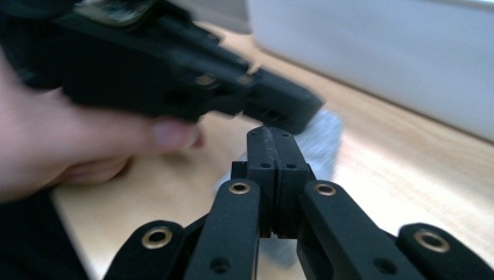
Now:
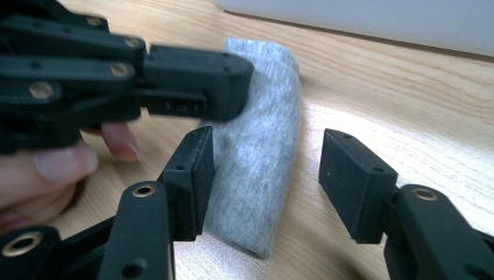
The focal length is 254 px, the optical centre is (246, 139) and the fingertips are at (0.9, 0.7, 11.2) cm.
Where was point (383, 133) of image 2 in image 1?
[372, 158]
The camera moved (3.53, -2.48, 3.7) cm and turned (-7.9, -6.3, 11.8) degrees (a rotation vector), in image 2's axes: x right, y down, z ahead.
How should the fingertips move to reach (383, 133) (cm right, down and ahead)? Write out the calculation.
Same point in image 1: (372, 158)
Lens distortion: small
With the camera's turn undone = (372, 158) rotated by (7.9, 6.3, -11.8) degrees = (407, 92)
Shift in y = 92 - 133 = -41 px
Pixels from centre = 92 - 139 = -47 px
Depth = (focal length · move down - pixels from centre · move ahead) / shift = (254 · (-2.48) - (-47) · 3.7) / (-41) = (-629.92 - (-173.9)) / (-41) = -456.02 / (-41) = 11.1 cm
Right of the camera = (x - centre x) · depth / focal length = (383 - 246) · 11.1 / 254 = 6.0 cm
Down from the camera = (y - centre y) · depth / focal length = (133 - 139) · 11.1 / 254 = -0.3 cm
From the fingertips = (right, down, depth) - fingertips = (6.0, -0.3, 11.1) - (0.9, 0.7, 11.2) = (5.1, -1.0, -0.1) cm
Between the fingers? no
